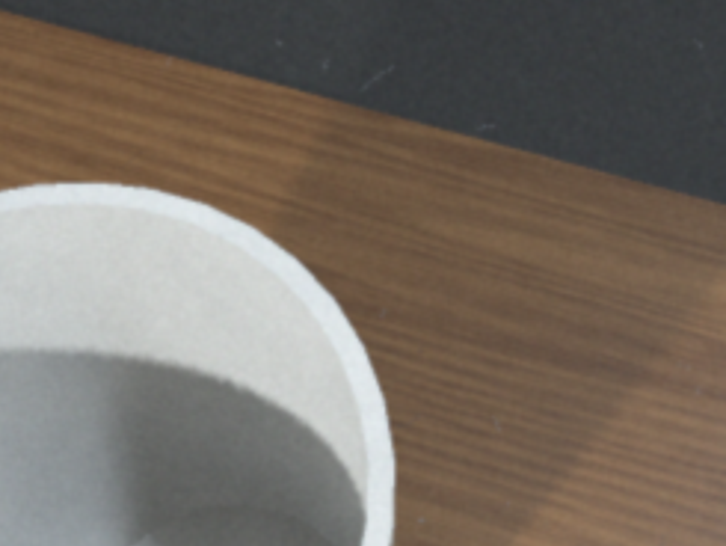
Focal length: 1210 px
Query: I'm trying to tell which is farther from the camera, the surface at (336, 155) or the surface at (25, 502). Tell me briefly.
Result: The surface at (336, 155).
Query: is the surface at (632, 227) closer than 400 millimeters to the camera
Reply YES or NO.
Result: YES
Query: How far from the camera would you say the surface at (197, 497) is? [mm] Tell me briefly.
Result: Roughly 238 millimeters from the viewpoint.
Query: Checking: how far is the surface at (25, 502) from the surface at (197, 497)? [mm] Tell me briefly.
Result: Looks like 36 millimeters.
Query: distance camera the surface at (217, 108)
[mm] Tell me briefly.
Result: Depth: 292 millimeters.
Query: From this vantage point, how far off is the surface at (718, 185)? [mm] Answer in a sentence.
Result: It's roughly 267 millimeters from the lens.
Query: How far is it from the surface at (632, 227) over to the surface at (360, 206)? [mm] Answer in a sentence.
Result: The distance is about 61 millimeters.
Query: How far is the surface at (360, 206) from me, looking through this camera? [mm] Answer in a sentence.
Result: Its depth is about 275 millimeters.
